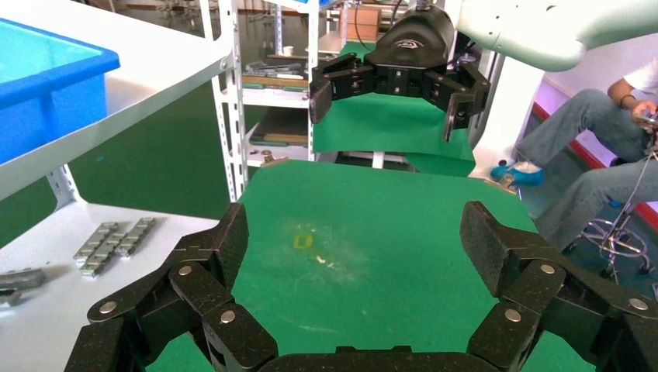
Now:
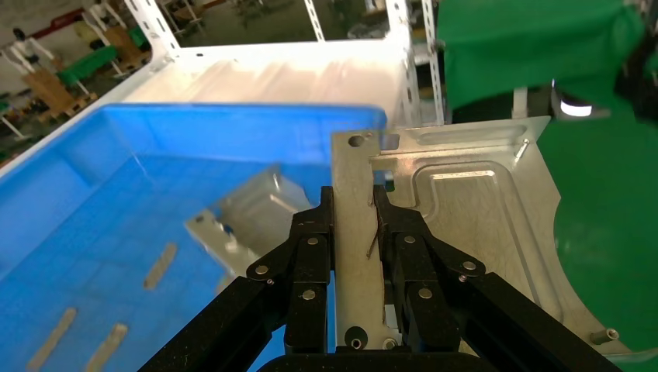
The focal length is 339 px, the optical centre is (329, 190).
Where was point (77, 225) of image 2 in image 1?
out of view
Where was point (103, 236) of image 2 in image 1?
out of view
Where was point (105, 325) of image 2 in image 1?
out of view
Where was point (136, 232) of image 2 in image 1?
out of view
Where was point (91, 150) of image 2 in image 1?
out of view
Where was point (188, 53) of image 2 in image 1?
out of view
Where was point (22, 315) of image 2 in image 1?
out of view
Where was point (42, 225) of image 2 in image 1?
out of view
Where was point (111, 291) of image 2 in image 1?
out of view
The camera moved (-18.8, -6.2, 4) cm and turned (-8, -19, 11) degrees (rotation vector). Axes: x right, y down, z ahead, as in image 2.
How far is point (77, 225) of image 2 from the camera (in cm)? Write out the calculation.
Match in image 1: out of view, so can't triangulate
Depth by eye ~ 35.9 cm
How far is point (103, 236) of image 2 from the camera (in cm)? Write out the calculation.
Match in image 1: out of view, so can't triangulate
Depth by eye ~ 34.0 cm
